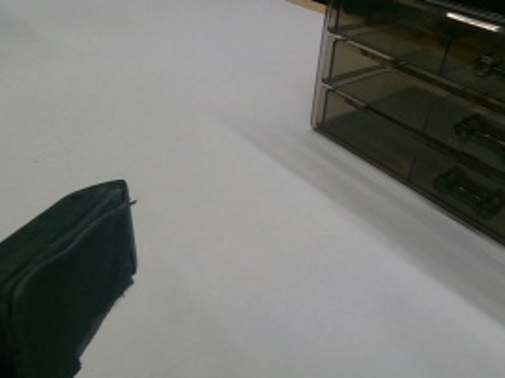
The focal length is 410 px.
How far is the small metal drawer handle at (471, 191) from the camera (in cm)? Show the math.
True span: about 3.2 cm
Edges: (442, 174), (498, 208)
Apparent span = sqrt((498 - 442)^2 + (208 - 174)^2) = 66 px
Depth = focal length * true span / apparent span = 410 * 3.2 / 66 = 19.9 cm
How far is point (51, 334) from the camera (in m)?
0.060
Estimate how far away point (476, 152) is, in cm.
20.3
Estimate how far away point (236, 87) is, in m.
0.334
